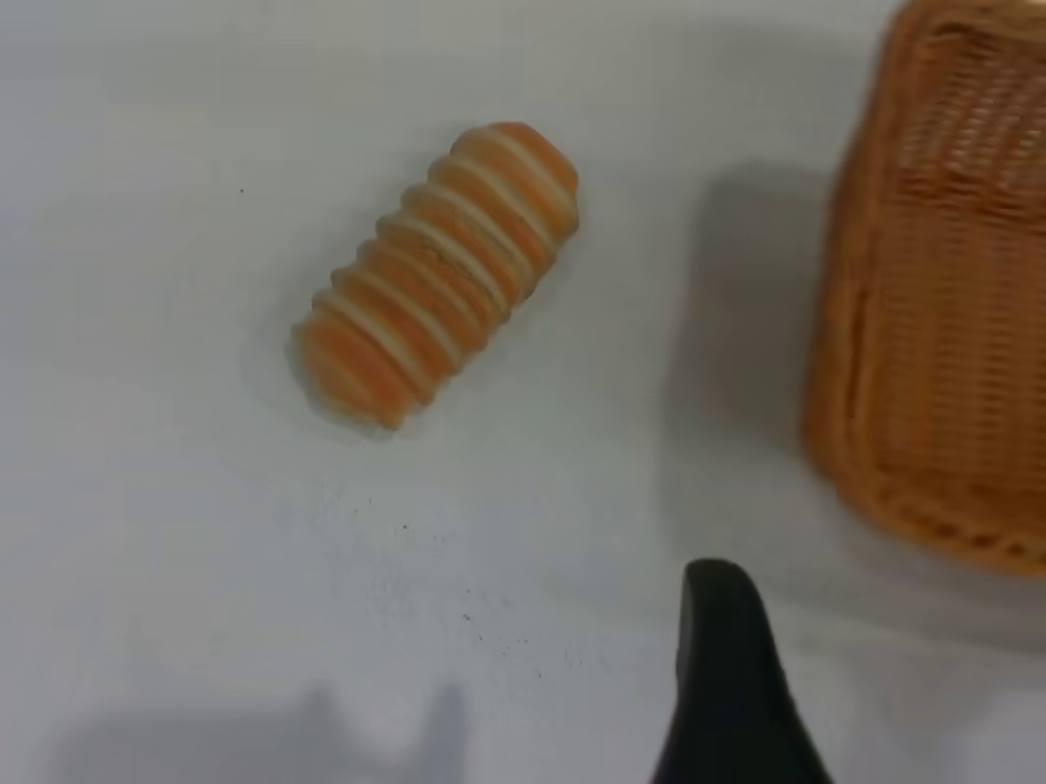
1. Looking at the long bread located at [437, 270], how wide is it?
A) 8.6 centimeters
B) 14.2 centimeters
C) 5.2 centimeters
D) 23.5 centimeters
C) 5.2 centimeters
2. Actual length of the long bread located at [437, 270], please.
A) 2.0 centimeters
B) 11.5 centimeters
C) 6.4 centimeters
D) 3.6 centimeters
B) 11.5 centimeters
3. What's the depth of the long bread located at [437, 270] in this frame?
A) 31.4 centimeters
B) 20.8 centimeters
A) 31.4 centimeters
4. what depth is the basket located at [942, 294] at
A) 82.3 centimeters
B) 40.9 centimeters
B) 40.9 centimeters
